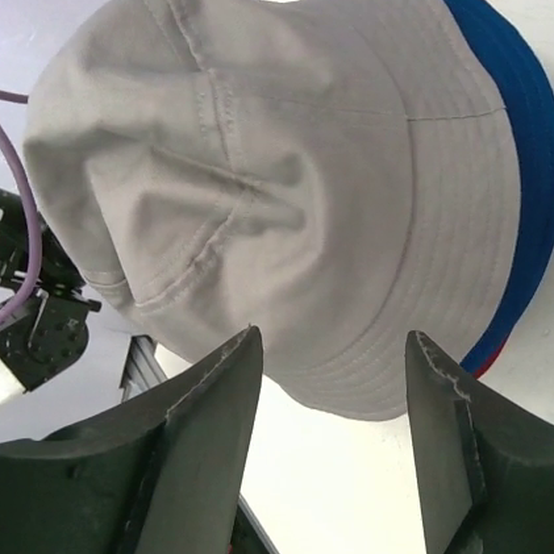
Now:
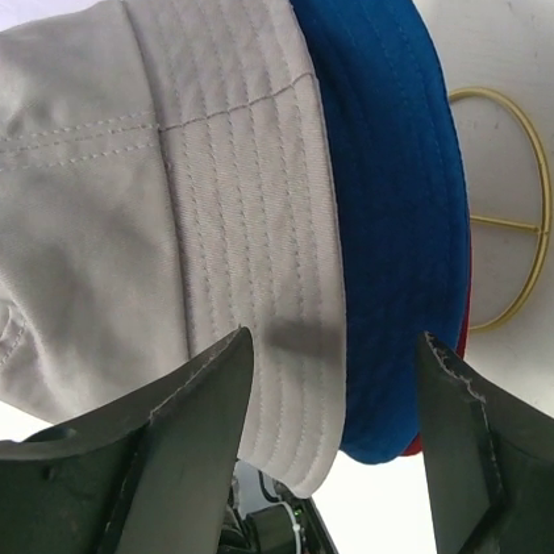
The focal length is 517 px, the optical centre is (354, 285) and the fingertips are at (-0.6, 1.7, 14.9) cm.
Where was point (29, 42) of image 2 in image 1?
[310, 30]
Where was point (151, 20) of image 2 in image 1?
[373, 36]
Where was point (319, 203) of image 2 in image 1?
[509, 190]
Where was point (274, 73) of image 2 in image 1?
[476, 101]
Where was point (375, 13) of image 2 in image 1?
[522, 79]
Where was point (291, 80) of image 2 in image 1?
[491, 110]
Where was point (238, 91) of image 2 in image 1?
[453, 106]
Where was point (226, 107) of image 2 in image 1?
[447, 115]
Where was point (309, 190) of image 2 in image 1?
[504, 181]
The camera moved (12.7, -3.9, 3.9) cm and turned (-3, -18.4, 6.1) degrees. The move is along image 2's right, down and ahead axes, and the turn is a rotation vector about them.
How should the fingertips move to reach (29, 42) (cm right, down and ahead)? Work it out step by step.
In image 1: (310, 30)
Lens distortion: small
With the camera's turn undone = (310, 30) rotated by (3, 18.4, -6.1) degrees = (449, -12)
Shift in x = 449 - 29 = 420 px
Pixels from centre = 449 - 354 = 95 px
Depth = (focal length * move right - pixels from centre * move ahead) / shift = (517 * 12.7 - 95 * 3.9) / 420 = (6565.9 - 370.5) / 420 = 6195.4 / 420 = 14.8 cm
Right of the camera: about -9.4 cm
Down from the camera: about -7.1 cm
Offset = (right, down, depth) - fingertips = (-9.4, -7.1, 14.8) - (-0.6, 1.7, 14.9) = (-8.8, -8.8, -0.1) cm
Between the fingers? no
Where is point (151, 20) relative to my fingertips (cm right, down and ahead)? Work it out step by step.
In image 1: (373, 36)
Lens distortion: small
With the camera's turn undone = (373, 36) rotated by (3, 18.4, -6.1) degrees = (519, -24)
Shift in x = 519 - 151 = 368 px
Pixels from centre = 519 - 354 = 165 px
Depth = (focal length * move right - pixels from centre * move ahead) / shift = (517 * 12.7 - 165 * 3.9) / 368 = (6565.9 - 643.5) / 368 = 5922.4 / 368 = 16.1 cm
Right of the camera: about -6.4 cm
Down from the camera: about -8.4 cm
Offset = (right, down, depth) - fingertips = (-6.4, -8.4, 16.1) - (-0.6, 1.7, 14.9) = (-5.8, -10.1, 1.2) cm
Between the fingers? no
